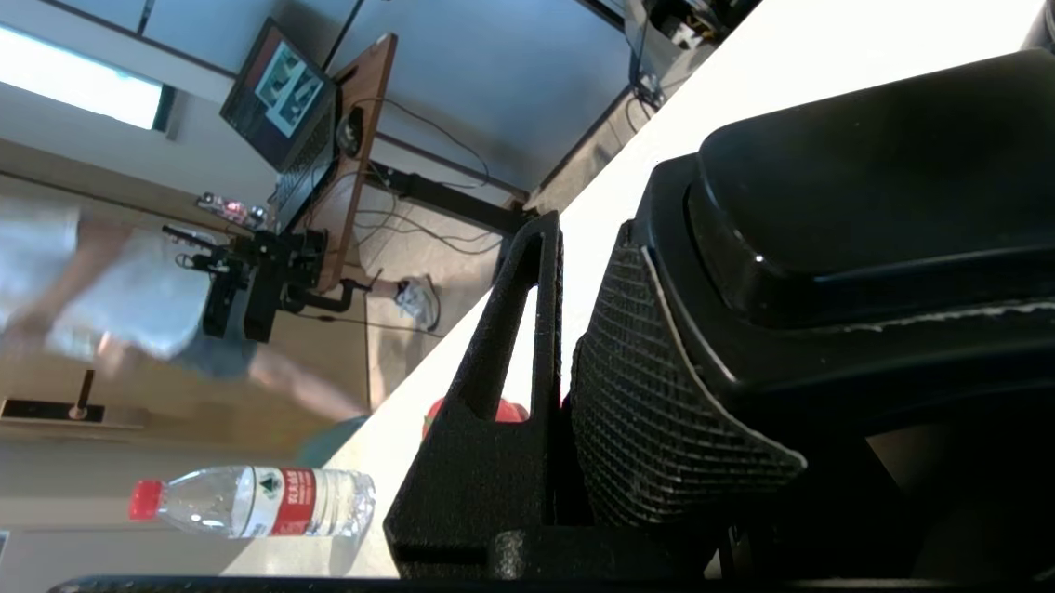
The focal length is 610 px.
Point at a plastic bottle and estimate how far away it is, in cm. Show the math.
Position in the image: (240, 501)
Edges: (252, 467), (252, 536)
Size in the image = 536 − 467 = 69 px
Actual size ≈ 6.3 cm
Distance from the camera = focal length × actual size / size in the image = 610 × 6.3 / 69 = 55.7 cm
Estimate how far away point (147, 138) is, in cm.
273.4
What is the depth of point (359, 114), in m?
1.148
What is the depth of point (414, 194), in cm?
146.1
